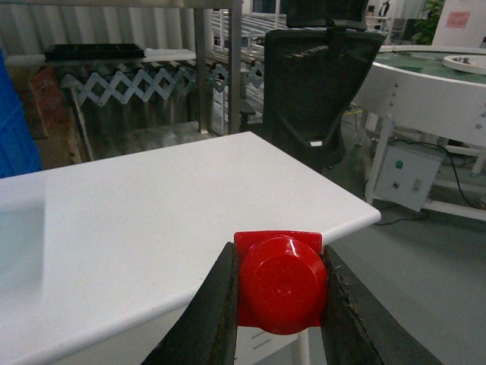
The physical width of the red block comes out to 2.5 cm.
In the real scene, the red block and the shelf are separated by 117.0 cm, point to point.
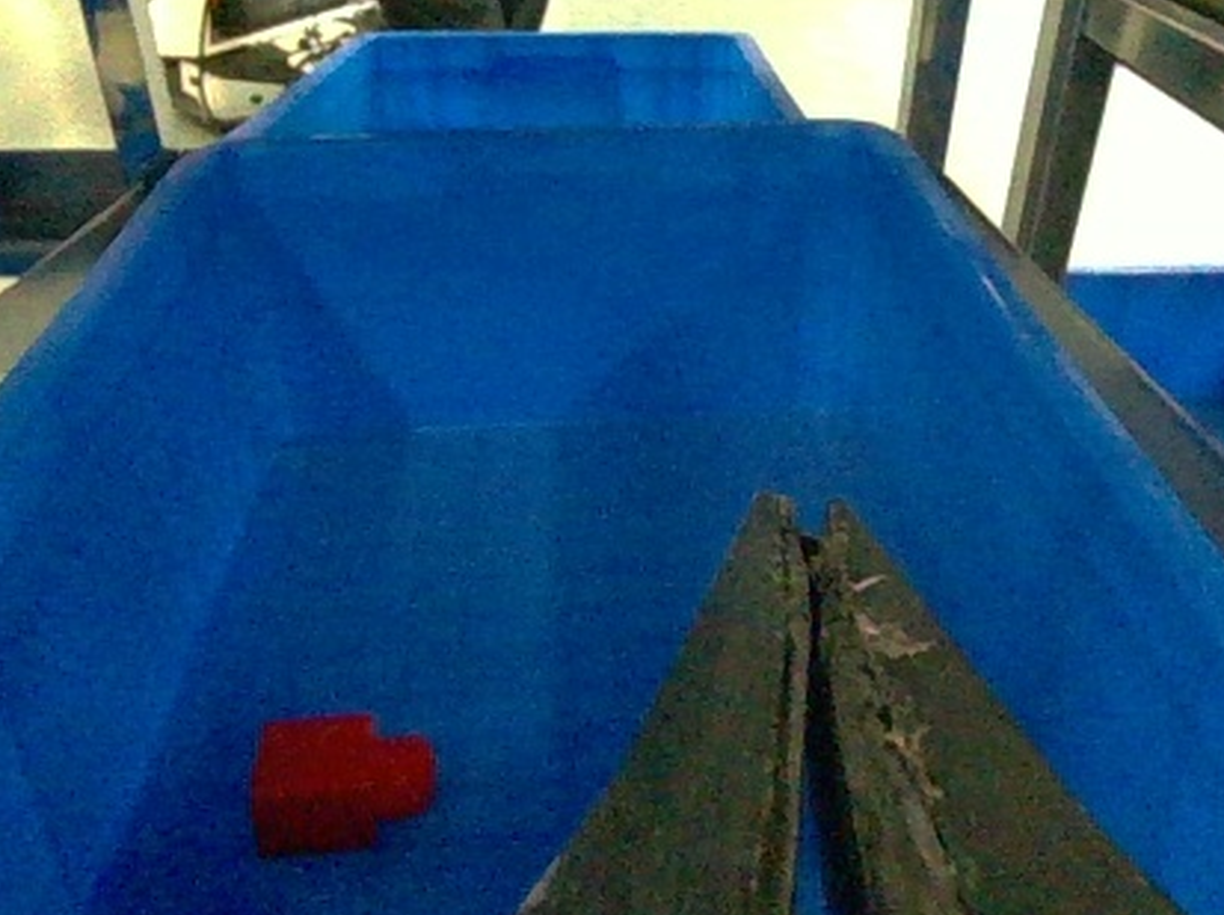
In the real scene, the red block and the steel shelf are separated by 79.5 cm, point to point.
